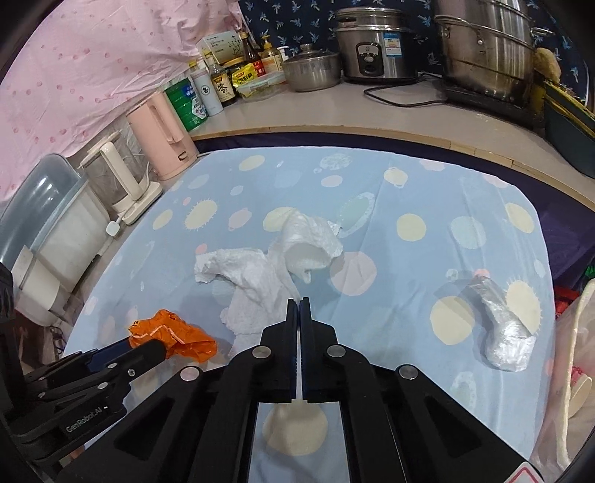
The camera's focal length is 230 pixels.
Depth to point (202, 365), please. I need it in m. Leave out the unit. 0.189
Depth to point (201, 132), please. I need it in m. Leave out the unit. 0.578
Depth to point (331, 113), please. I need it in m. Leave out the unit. 0.414
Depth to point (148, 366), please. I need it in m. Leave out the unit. 0.119
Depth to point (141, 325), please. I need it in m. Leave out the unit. 0.146
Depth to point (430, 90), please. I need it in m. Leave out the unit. 0.439
